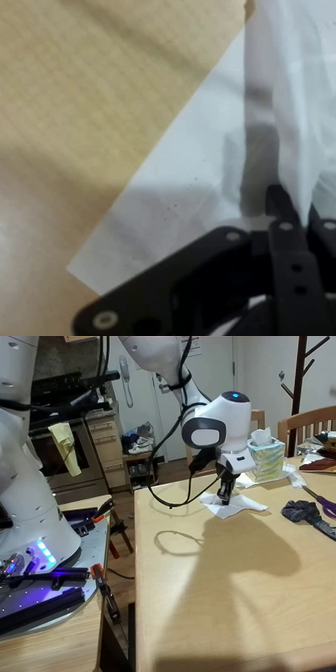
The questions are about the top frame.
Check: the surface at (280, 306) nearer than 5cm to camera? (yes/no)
No
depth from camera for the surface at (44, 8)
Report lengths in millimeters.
The camera is 153mm from the surface at (44, 8).
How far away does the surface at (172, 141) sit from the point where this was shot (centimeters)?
I'd say 16.1cm.
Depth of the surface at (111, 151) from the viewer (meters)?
Its depth is about 0.163m.
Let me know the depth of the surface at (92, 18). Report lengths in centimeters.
Its depth is about 15.3cm.
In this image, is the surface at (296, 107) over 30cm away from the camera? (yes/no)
No
